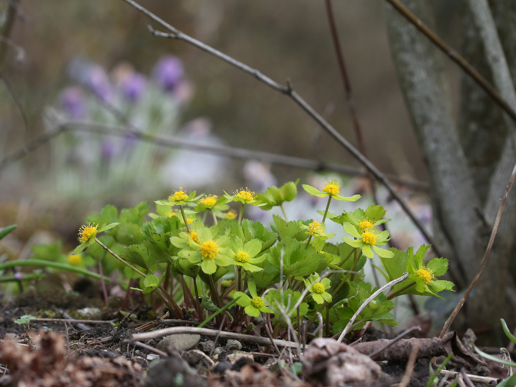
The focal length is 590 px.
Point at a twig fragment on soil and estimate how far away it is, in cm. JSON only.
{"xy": [494, 224], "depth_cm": 47.9}
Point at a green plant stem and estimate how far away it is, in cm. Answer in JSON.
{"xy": [157, 290], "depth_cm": 46.6}
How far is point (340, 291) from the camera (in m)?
0.473
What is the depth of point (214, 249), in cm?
41.0
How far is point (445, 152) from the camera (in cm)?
67.1
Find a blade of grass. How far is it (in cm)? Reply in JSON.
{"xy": [42, 265], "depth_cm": 55.2}
